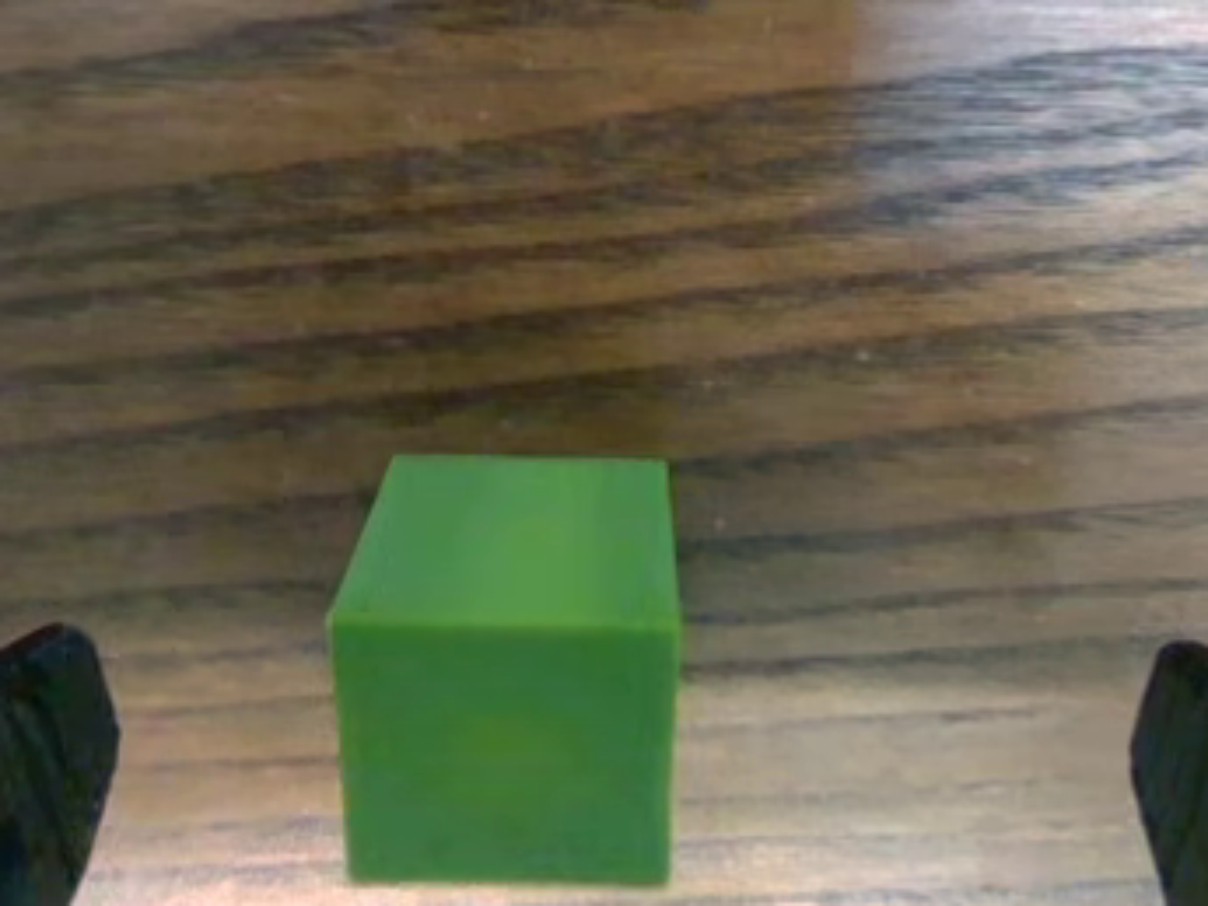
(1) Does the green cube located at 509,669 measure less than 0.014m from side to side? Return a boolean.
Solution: False
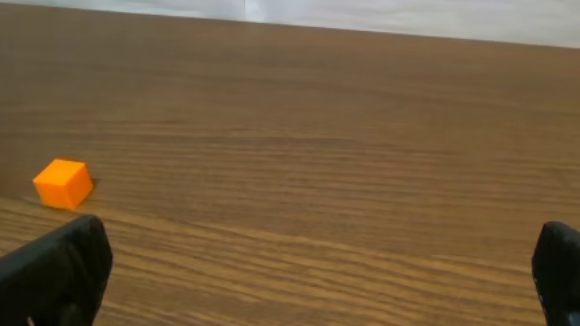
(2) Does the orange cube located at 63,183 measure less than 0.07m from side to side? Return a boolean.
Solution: True
